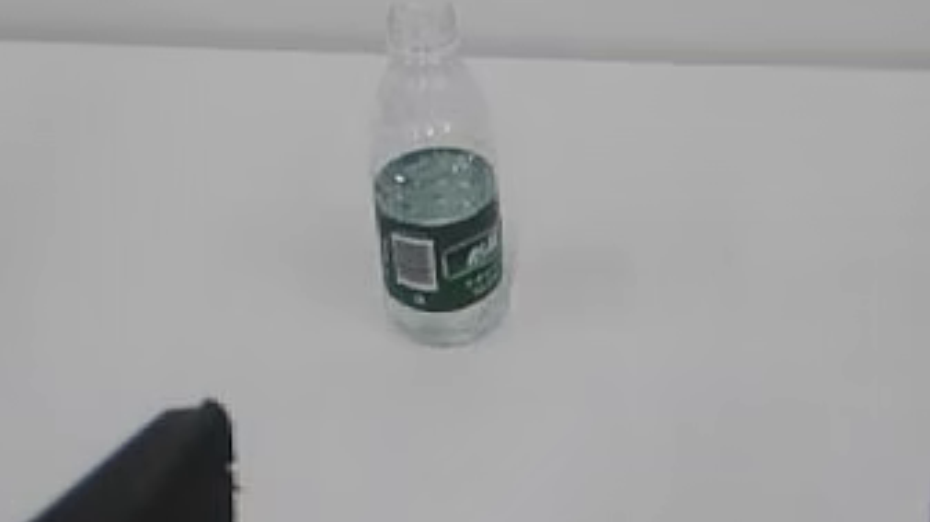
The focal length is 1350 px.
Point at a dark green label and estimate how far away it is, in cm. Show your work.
Pixel: (440, 269)
Endpoints: (383, 259), (501, 254)
Span in pixels = sqrt((501 - 383)^2 + (259 - 254)^2) = 118 px
Physical span: about 5.6 cm
Distance from the camera = focal length * physical span / span in pixels = 1350 * 5.6 / 118 = 64.1 cm
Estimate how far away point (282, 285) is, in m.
0.691
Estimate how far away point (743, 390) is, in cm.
62.9
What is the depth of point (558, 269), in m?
0.704
